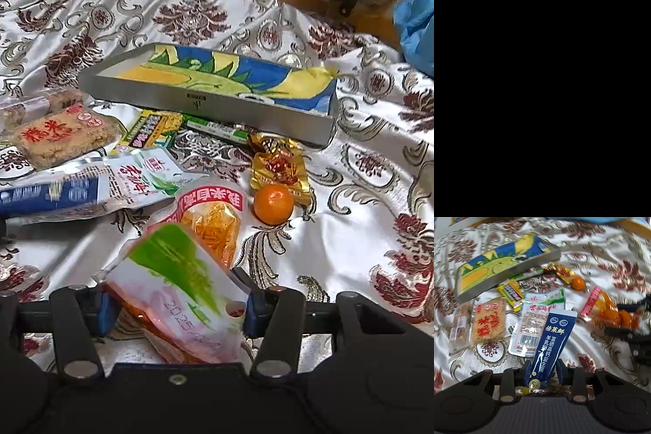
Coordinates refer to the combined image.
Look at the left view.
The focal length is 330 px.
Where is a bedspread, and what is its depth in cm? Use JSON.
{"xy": [415, 199], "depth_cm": 27.8}
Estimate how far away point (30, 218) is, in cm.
20.3
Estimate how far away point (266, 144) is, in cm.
33.9
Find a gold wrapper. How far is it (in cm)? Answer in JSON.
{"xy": [280, 164], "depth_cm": 31.3}
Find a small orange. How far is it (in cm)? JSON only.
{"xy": [272, 203], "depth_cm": 25.8}
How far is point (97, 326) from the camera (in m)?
0.09
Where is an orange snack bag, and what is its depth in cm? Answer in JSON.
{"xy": [213, 225], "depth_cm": 16.2}
